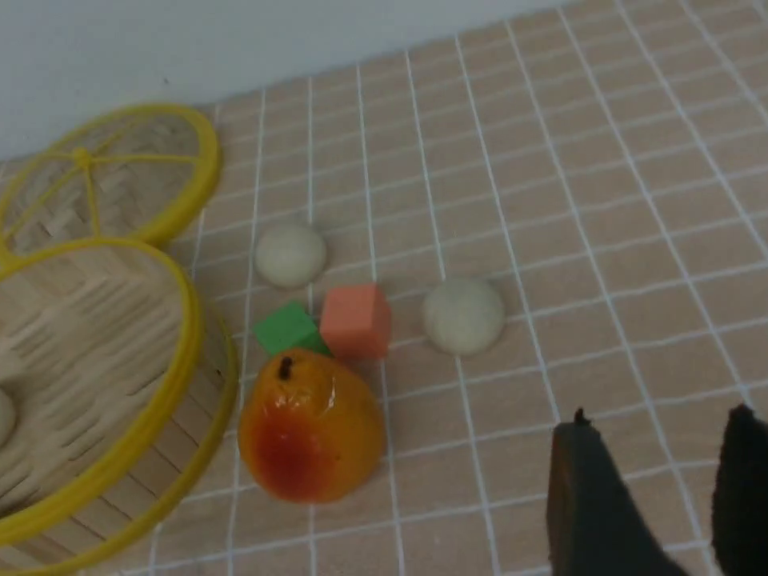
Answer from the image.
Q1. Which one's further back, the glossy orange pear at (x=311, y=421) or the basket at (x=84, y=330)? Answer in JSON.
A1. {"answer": "basket"}

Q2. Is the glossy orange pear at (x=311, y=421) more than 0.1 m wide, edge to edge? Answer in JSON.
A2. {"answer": false}

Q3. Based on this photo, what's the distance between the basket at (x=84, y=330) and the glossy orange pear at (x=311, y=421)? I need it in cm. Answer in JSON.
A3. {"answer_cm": 24.8}

